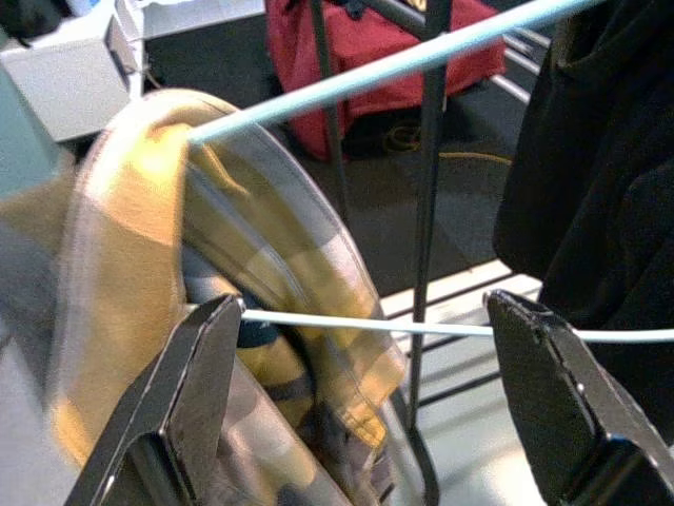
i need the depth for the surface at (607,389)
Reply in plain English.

7.1 centimeters from the camera.

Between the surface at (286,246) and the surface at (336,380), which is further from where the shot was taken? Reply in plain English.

The surface at (336,380).

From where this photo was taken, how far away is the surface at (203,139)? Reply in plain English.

Somewhere near 13.2 centimeters.

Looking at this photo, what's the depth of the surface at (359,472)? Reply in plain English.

Estimated at 33.3 centimeters.

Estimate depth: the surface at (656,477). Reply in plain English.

6.3 centimeters, roughly.

